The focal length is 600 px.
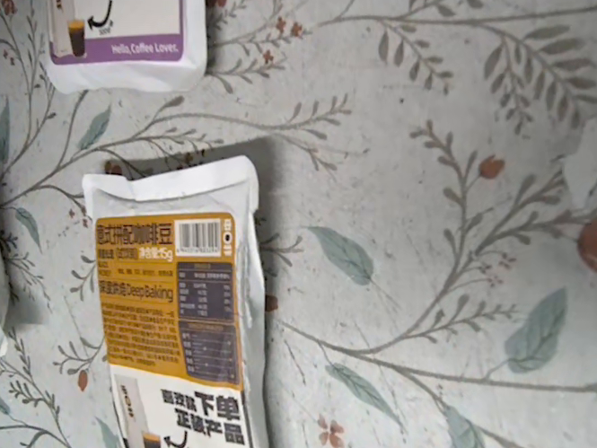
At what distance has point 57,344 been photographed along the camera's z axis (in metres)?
0.30

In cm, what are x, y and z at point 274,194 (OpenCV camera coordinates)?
(-0.8, -0.8, 20.6)

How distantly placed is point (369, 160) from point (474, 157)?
0.107 ft

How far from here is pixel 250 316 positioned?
0.20 m

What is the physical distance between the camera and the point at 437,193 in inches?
6.57

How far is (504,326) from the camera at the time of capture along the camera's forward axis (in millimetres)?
156

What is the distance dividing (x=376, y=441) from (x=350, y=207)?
0.07 metres

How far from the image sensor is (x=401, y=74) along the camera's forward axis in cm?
17.3

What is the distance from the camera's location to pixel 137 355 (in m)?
0.24

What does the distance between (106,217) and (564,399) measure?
0.587ft

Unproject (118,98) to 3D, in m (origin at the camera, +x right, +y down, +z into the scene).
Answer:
(-0.072, -0.046, 0.254)

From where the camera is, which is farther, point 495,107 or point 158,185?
point 158,185

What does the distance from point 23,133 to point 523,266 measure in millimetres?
245

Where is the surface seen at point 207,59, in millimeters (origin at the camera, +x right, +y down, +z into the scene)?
(-31, -53, 221)

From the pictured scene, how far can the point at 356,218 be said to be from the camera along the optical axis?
7.26 inches

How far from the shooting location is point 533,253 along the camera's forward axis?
0.496 feet

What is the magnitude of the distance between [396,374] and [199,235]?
0.08 metres

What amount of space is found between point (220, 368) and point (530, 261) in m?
0.11

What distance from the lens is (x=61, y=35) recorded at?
10.07 inches
